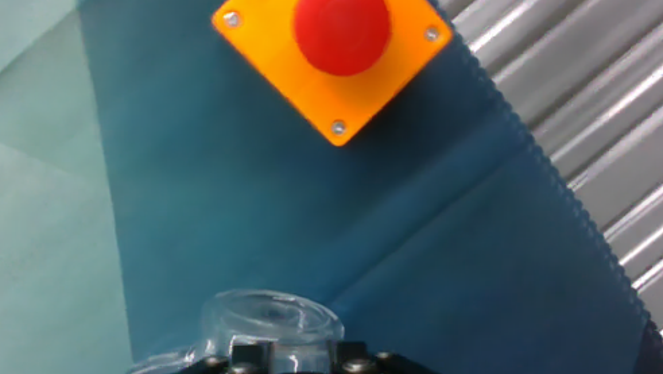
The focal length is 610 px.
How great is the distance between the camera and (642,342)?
383 millimetres

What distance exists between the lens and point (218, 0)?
0.311 metres

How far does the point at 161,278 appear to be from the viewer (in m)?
0.336

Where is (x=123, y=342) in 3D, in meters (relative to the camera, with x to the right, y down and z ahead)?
(-0.117, 0.087, 0.341)

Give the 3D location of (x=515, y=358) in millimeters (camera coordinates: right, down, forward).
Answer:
(112, 104, 376)

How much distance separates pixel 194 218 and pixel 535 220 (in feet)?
0.643

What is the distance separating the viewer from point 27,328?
33.1 cm

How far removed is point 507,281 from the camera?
0.365 m

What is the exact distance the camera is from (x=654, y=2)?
34.7cm

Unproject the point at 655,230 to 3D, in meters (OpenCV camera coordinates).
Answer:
(0.195, 0.026, 0.375)

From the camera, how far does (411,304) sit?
36.0 cm

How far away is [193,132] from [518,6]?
0.621 ft

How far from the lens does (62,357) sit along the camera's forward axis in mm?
337

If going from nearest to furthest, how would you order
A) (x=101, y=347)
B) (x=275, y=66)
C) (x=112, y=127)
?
(x=275, y=66) → (x=112, y=127) → (x=101, y=347)

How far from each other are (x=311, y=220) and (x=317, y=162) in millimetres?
33

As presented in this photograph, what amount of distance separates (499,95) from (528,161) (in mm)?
42

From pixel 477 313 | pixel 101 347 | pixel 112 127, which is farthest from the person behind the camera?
pixel 477 313

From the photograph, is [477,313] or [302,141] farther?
[477,313]

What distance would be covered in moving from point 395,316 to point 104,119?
0.197 metres

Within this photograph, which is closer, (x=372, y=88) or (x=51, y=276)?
(x=372, y=88)

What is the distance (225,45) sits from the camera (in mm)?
316

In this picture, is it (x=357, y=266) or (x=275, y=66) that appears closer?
(x=275, y=66)
